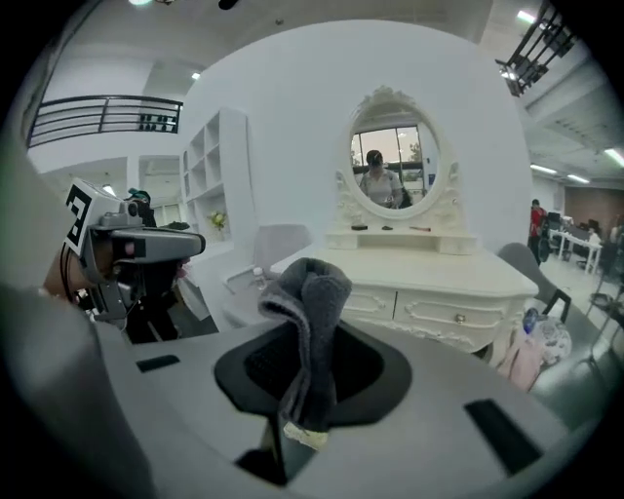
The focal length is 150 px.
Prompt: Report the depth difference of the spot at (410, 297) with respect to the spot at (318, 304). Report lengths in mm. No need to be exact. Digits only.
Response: 287

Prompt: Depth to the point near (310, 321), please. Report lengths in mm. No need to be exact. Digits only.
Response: 87

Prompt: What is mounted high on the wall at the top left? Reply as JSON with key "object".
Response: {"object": "black railing"}

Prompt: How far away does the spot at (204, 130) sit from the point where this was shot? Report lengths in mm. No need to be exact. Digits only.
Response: 926

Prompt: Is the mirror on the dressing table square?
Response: No, the mirror is oval.

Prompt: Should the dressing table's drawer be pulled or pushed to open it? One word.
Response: Pulled

